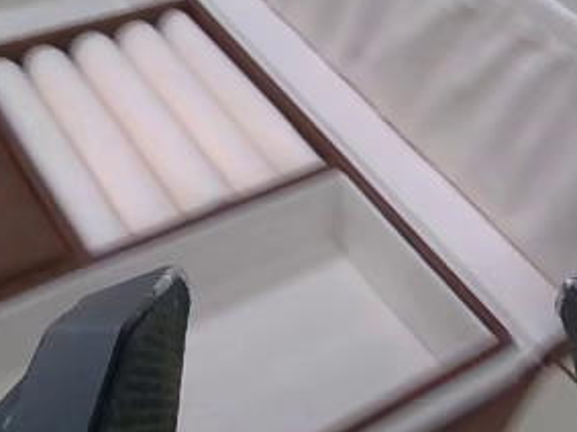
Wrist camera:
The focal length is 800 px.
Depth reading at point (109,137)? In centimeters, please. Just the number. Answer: 20.7
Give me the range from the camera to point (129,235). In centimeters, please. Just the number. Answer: 18.5
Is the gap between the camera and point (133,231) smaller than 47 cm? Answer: Yes
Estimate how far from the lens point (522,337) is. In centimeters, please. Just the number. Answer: 18.0
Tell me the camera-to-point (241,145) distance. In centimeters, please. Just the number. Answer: 21.0
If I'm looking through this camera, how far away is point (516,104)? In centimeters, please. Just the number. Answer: 20.0
